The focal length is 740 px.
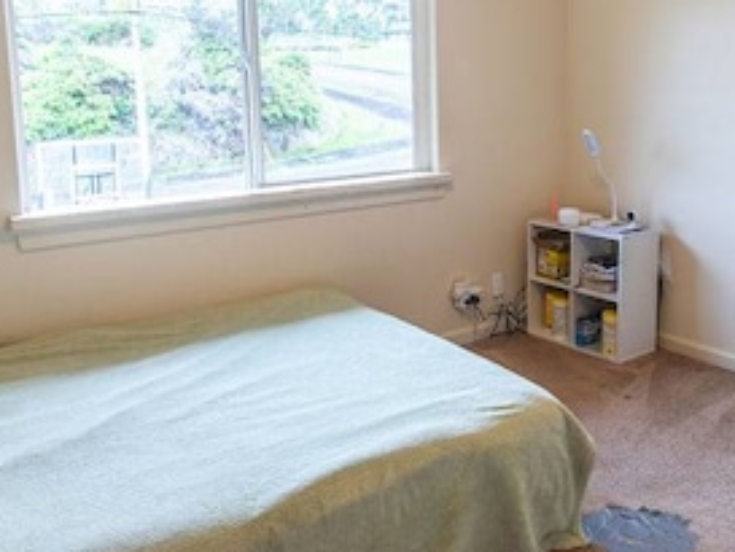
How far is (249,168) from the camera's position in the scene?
9.87 ft

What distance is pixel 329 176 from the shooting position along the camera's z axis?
3.24 m

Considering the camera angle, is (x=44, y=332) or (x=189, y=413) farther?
(x=44, y=332)

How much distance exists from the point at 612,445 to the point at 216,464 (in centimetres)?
151

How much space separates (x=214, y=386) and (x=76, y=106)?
44.9 inches

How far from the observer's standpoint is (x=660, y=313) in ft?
11.5

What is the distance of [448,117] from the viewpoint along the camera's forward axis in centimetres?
340

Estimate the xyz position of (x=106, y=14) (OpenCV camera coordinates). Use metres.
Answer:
(-0.92, -0.94, 2.65)

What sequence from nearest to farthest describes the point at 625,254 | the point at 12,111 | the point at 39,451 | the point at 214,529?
the point at 214,529
the point at 39,451
the point at 12,111
the point at 625,254

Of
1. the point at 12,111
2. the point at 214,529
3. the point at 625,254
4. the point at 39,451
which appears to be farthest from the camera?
the point at 625,254

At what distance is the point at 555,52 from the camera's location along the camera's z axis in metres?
3.69

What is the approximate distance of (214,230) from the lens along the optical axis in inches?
116

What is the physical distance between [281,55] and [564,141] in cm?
165

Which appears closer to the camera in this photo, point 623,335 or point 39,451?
point 39,451

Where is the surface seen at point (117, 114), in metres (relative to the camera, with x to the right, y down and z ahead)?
(-0.89, -0.60, 2.74)

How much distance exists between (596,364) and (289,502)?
2.10m

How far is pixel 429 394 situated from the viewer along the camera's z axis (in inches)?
83.7

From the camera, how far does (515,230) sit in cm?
376

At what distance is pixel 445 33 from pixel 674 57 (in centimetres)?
107

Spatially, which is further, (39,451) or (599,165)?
(599,165)

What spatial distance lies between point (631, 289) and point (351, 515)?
2.09 m

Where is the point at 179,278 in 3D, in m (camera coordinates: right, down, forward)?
(-0.69, -0.01, 2.90)
